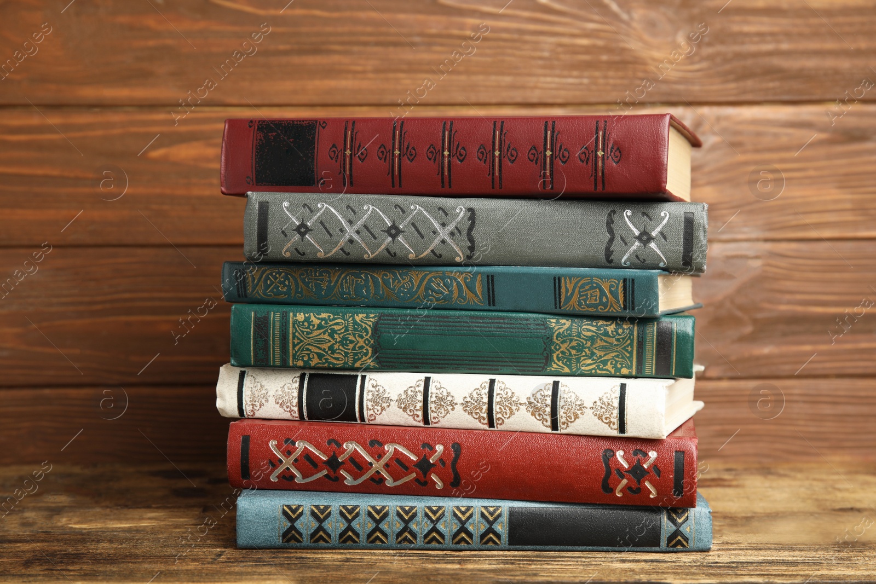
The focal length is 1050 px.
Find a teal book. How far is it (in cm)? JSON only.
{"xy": [461, 286], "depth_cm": 46.1}
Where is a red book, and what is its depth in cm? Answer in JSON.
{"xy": [462, 156], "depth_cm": 45.9}
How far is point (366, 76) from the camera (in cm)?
59.5
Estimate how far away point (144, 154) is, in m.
0.60
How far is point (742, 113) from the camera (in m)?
0.59
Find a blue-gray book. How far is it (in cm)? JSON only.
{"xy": [462, 522], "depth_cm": 45.9}
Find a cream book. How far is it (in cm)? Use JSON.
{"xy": [462, 399], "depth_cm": 46.1}
